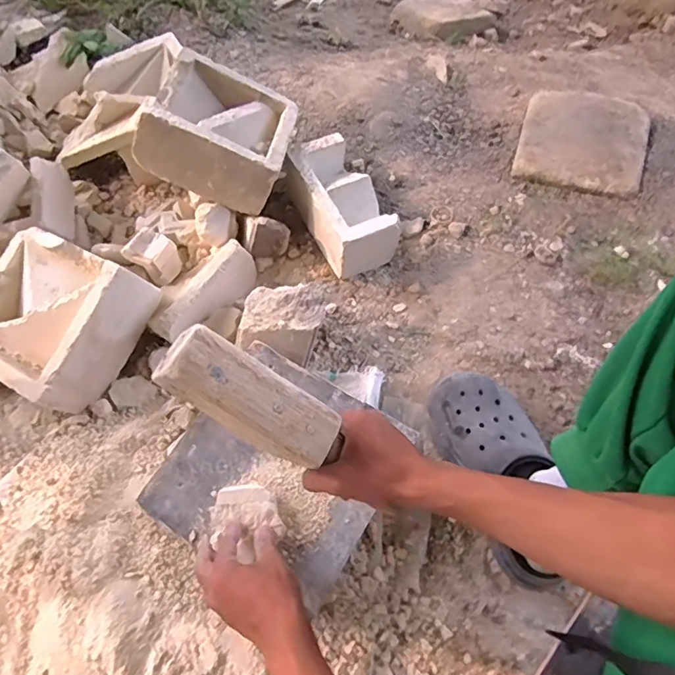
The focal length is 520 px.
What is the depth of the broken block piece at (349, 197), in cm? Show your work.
Edges: (296, 143), (373, 270)
Real size ≈ 23.5 cm
Apparent size = √((373 − 296)² + (270 − 143)²) = 149 px
Distance from the camera = focal length × real size ÷ apparent size = 520 × 23.5 ÷ 149 = 82.0 cm
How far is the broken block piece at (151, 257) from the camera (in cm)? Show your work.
Edges: (133, 236), (178, 275)
Real size ≈ 9.0 cm
Apparent size = √((178 − 133)² + (275 − 236)²) = 60 px
Distance from the camera = focal length × real size ÷ apparent size = 520 × 9.0 ÷ 60 = 78.0 cm
